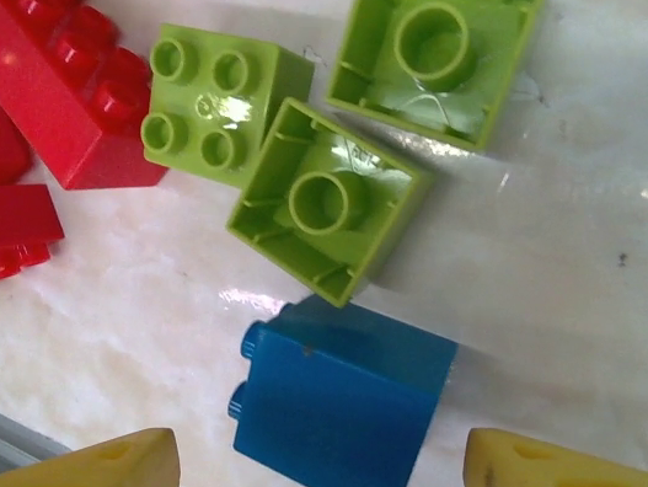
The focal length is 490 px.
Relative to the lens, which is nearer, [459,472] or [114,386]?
[459,472]

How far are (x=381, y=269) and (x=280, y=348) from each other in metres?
0.035

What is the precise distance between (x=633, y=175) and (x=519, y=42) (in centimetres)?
3.8

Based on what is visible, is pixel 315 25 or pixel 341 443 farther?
pixel 315 25

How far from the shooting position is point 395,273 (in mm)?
119

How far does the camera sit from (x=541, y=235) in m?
0.105

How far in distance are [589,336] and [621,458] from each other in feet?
0.095

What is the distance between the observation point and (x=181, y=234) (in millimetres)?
141

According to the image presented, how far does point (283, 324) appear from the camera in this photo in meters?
0.103

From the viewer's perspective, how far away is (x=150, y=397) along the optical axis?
155 millimetres

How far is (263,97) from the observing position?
103 mm

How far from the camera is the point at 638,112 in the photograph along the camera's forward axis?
0.096m

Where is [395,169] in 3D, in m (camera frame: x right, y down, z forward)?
(0.015, -0.016, 0.105)

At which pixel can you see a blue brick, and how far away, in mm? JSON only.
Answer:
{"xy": [337, 406], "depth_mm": 94}

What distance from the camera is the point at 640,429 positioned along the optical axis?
0.338 ft

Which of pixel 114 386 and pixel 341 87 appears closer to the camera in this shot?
pixel 341 87

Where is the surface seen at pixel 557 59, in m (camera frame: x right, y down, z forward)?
(0.047, -0.037, 0.100)

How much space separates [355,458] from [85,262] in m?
0.111
